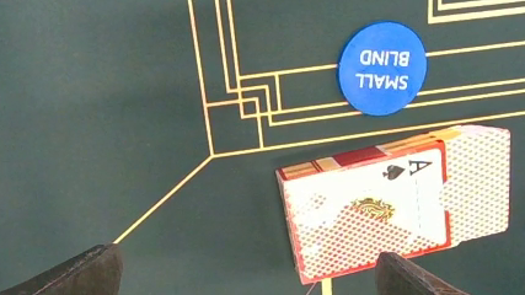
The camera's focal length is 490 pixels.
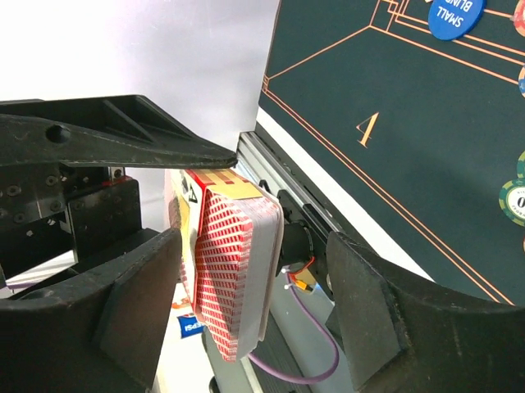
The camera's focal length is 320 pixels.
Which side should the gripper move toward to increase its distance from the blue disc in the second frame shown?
left

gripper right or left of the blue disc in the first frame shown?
left

